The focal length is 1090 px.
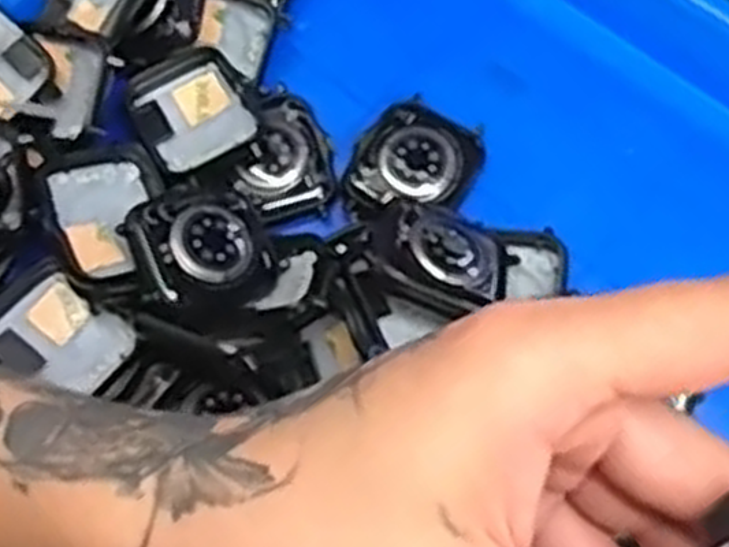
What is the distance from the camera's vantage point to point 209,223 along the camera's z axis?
324 millimetres

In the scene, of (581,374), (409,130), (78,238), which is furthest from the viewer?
(409,130)

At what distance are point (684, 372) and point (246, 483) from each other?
83 mm

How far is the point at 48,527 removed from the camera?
0.223 meters

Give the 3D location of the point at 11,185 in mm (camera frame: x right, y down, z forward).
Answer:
(-104, -26, 318)

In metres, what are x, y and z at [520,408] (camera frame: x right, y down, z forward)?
(0.028, 0.024, 0.197)

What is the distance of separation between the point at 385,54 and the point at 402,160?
49mm

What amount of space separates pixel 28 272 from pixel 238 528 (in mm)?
156

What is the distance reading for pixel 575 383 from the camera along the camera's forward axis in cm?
19.7

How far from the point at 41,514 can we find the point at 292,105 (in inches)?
6.88

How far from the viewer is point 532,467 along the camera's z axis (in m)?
0.203

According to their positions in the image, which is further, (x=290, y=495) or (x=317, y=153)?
(x=317, y=153)

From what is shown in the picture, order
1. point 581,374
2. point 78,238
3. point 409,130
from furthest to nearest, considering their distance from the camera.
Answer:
point 409,130
point 78,238
point 581,374

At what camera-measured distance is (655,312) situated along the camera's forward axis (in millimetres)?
196

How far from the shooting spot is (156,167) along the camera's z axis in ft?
1.121

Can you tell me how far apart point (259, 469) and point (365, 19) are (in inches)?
8.36

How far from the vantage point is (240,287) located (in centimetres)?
32.8

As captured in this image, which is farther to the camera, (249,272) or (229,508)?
(249,272)

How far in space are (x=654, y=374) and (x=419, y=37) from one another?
21.1 centimetres

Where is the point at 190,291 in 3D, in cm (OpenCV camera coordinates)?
(-5.1, 0.5, 32.0)

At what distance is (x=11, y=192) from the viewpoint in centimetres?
32.0

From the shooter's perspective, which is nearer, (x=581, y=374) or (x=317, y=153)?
(x=581, y=374)

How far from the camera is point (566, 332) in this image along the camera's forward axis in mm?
198
